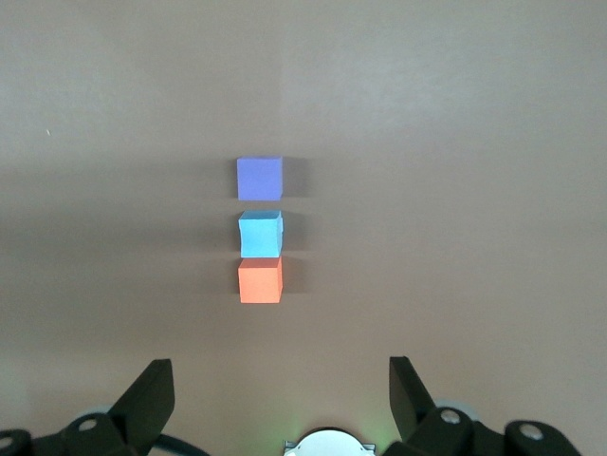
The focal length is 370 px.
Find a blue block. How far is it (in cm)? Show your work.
Position in the image: (260, 225)
Endpoints: (260, 211), (262, 256)
Span in pixels = √((262 − 260)² + (256 − 211)²) = 45 px
True span ≈ 7.2 cm
Depth = focal length × true span ÷ span in pixels = 370 × 7.2 ÷ 45 = 59.2 cm
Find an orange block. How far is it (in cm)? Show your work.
Position in the image: (260, 275)
Endpoints: (259, 258), (261, 302)
Span in pixels = √((261 − 259)² + (302 − 258)²) = 44 px
True span ≈ 6.9 cm
Depth = focal length × true span ÷ span in pixels = 370 × 6.9 ÷ 44 = 58.0 cm
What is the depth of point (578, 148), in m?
0.551
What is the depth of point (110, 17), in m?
0.525
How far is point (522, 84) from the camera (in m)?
0.528
